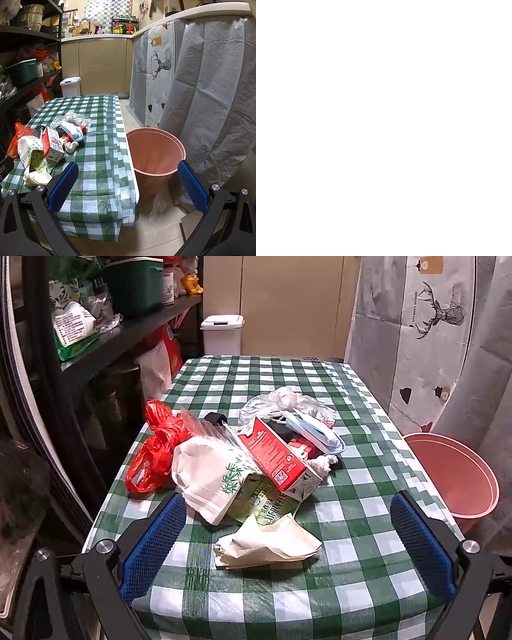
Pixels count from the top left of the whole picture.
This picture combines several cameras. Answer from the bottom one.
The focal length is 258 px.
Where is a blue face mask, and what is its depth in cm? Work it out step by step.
Location: (318, 434)
Edges: (284, 411), (342, 451)
Span in the image = √((342 − 284)² + (451 − 411)²) = 70 px
Actual span ≈ 10.6 cm
Distance = focal length × actual span / span in the image = 258 × 10.6 / 70 = 39.1 cm
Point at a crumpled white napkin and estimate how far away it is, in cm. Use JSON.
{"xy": [266, 543], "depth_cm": 20.4}
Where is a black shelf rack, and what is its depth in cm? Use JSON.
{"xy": [122, 333], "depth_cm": 40.2}
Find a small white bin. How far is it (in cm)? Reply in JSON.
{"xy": [222, 334], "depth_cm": 111.1}
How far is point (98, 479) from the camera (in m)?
0.32
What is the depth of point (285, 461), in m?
0.29
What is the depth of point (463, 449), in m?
0.49
